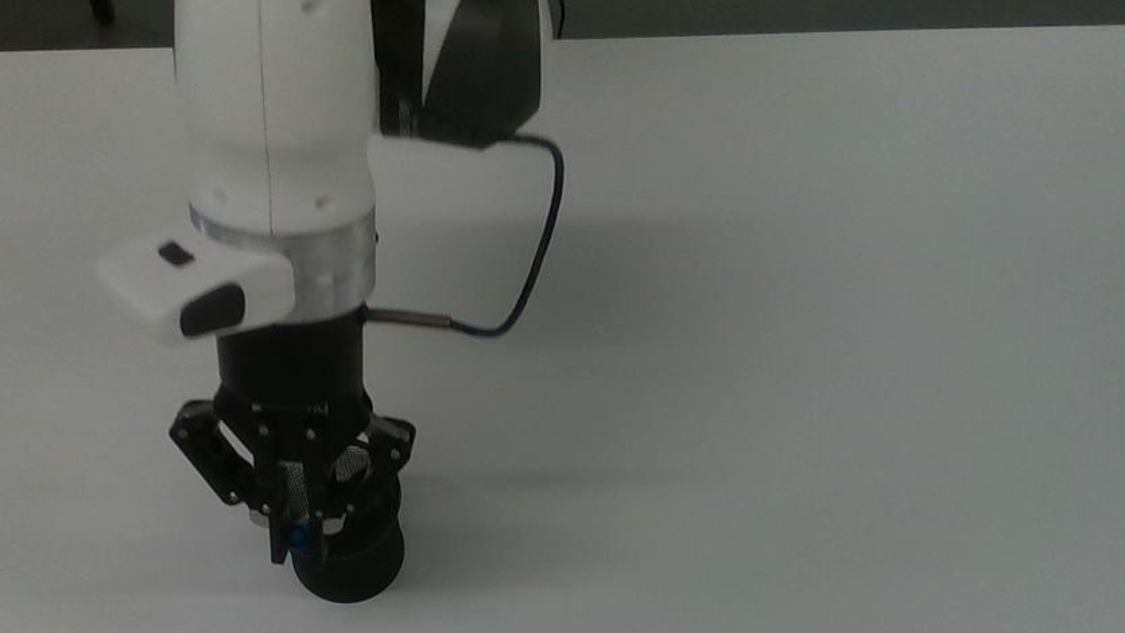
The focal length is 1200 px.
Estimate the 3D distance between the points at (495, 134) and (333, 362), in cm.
14.7
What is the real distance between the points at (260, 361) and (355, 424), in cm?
7.0
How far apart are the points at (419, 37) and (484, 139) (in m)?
0.072
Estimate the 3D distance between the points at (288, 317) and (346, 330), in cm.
3.8
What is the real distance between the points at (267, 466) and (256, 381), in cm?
6.9
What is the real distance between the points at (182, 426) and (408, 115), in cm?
20.5
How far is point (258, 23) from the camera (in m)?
0.490
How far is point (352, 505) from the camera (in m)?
0.677
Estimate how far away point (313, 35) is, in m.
0.498
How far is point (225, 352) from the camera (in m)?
0.607
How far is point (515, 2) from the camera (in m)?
0.577
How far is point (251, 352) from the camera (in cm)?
59.3
